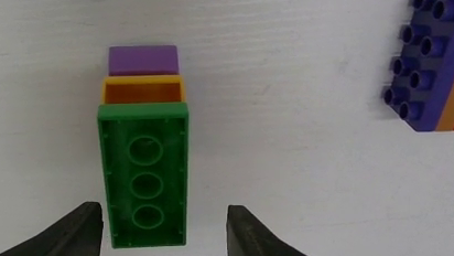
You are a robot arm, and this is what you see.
the purple brick at 140,59 left-right relation to gripper:
left
the green brick at 143,136 lateral offset from jaws:
7 mm to the left
end effector to the purple brick at 140,59 axial:
78 mm
camera-to-green brick at 143,136 distance:
154 mm
